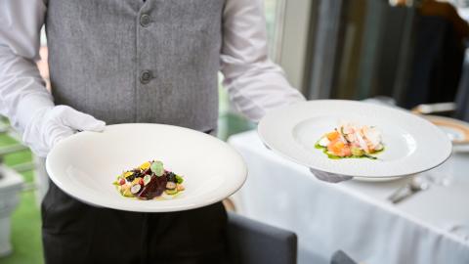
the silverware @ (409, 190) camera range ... 60 inches
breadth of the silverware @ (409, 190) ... 1 inch
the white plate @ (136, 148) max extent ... 11 inches
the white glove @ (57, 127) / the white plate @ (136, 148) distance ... 5 inches
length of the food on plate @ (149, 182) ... 4 inches
